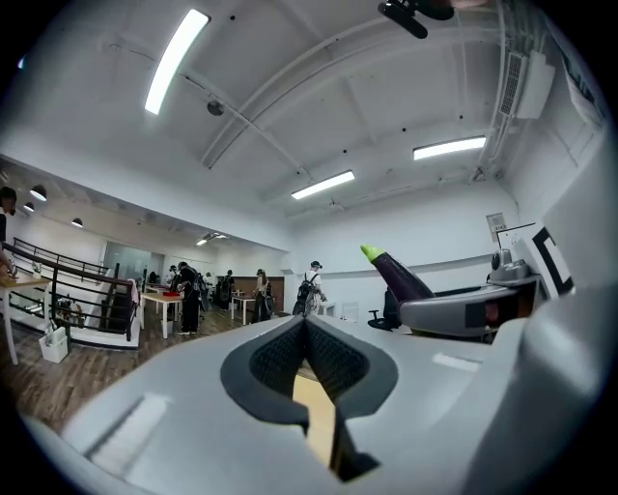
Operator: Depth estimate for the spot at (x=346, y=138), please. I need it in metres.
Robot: About 2.246 m from the camera.
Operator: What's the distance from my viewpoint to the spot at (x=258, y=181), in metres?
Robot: Depth: 3.402 m.
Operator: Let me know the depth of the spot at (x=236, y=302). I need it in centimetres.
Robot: Roughly 577.8 cm from the viewpoint.
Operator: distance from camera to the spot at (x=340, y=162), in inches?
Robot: About 109.4 in.
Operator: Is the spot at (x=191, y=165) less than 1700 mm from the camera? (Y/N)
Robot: N
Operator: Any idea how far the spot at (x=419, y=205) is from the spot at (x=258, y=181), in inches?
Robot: roughly 157.8 in
